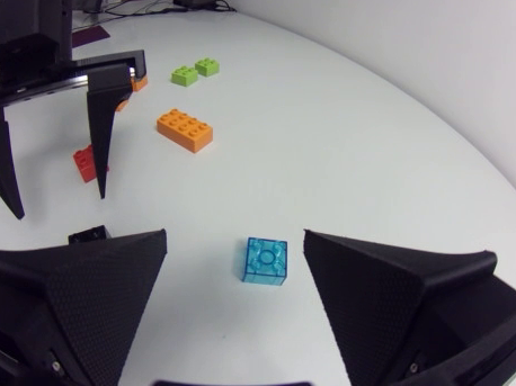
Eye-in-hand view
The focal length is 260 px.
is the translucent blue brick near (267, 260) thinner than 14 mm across No
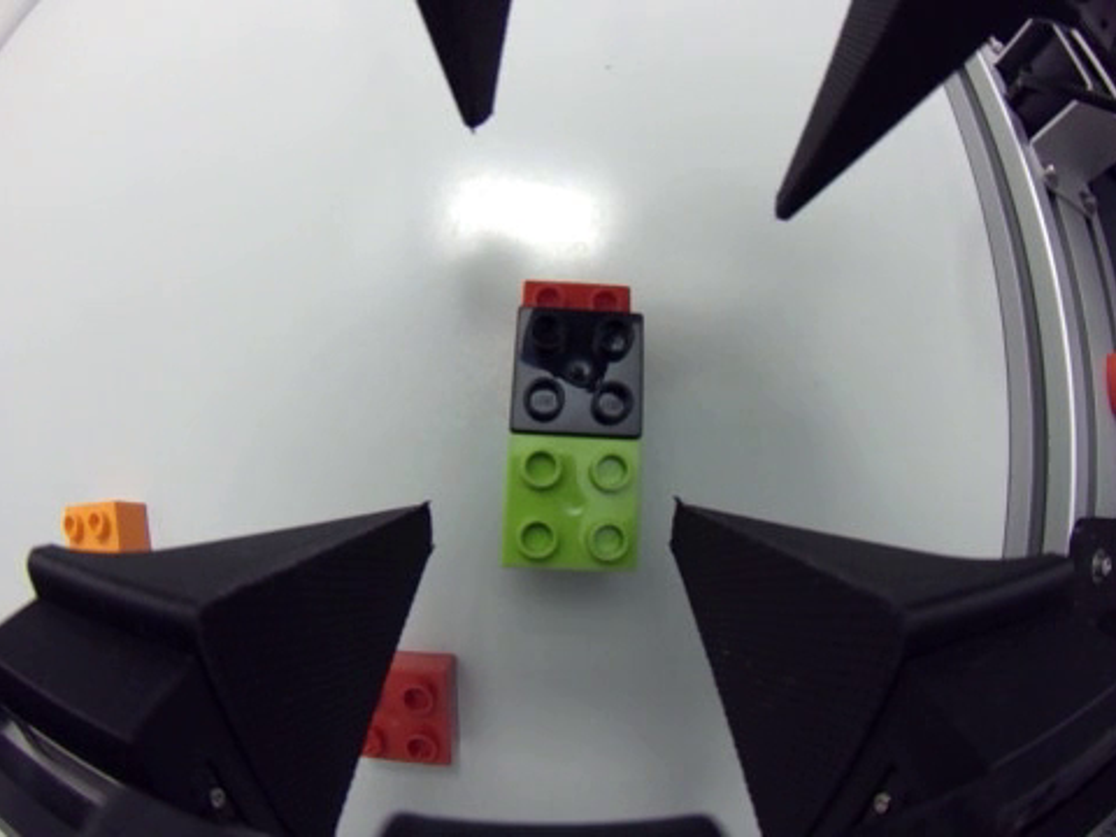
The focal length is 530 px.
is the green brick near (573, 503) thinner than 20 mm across No
